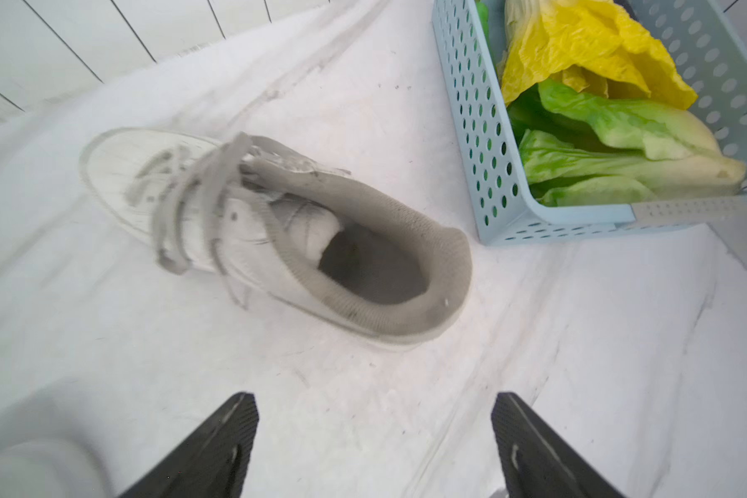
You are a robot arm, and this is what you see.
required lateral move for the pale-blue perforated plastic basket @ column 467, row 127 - Right
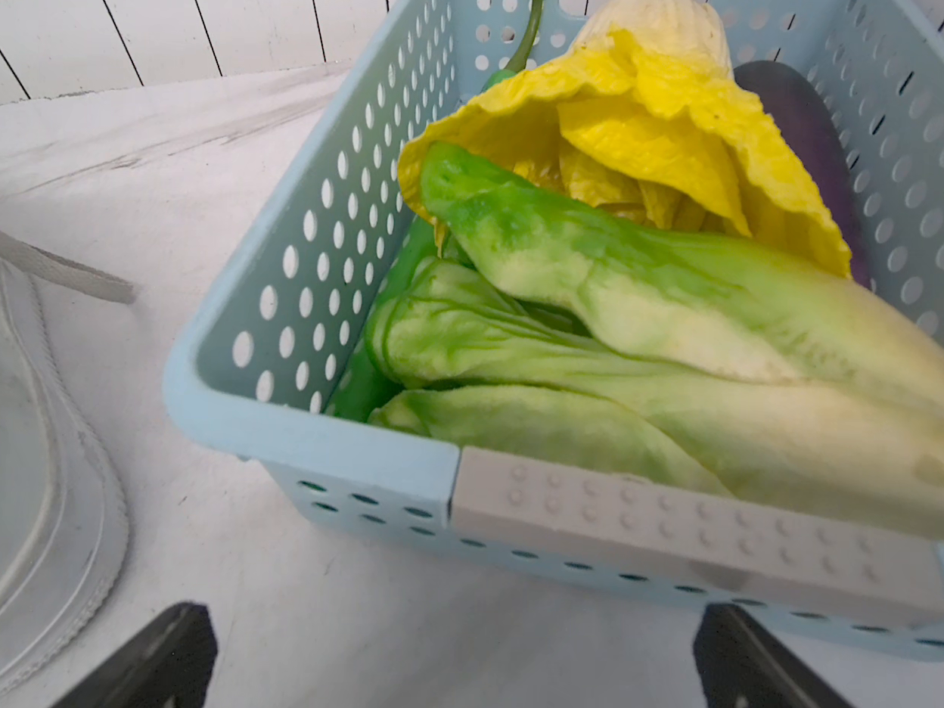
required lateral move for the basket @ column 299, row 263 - Left
